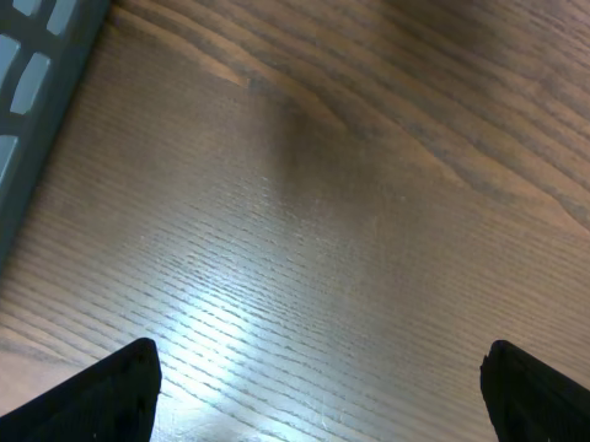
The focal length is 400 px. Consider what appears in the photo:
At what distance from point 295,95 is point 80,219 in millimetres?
138

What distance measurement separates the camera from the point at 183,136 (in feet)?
0.734

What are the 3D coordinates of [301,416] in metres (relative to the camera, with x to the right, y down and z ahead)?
(0.004, 0.117, 0.236)

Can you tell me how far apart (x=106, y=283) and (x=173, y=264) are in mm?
39

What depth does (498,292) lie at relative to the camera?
22.9 cm

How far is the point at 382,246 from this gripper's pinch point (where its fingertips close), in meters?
0.141

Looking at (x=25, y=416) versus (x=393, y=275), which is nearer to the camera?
(x=25, y=416)

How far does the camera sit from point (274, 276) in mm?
230

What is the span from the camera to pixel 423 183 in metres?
0.224

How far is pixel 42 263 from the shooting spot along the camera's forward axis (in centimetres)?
23.0

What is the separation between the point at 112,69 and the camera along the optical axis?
0.726 ft

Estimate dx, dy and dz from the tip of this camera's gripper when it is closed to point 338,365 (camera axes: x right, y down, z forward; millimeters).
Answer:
(21, 51, 139)

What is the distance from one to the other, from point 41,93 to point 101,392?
157 mm

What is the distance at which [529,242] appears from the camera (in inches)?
8.91

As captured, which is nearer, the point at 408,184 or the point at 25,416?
the point at 25,416

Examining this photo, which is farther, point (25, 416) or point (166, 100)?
point (166, 100)

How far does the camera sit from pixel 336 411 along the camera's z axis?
236 mm

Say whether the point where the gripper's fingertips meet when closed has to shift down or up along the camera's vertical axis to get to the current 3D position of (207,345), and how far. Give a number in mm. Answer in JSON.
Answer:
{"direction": "down", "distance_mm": 38}

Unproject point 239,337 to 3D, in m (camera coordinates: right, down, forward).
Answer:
(-0.032, 0.067, 0.233)

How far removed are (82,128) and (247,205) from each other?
0.099 m

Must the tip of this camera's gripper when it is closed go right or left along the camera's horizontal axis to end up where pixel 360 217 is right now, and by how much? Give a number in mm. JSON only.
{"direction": "right", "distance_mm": 33}

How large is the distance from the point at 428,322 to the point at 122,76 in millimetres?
221

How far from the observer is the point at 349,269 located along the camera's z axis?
22.9 cm

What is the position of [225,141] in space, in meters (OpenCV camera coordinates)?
(-0.038, -0.044, 0.224)

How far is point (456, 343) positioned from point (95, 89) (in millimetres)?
251
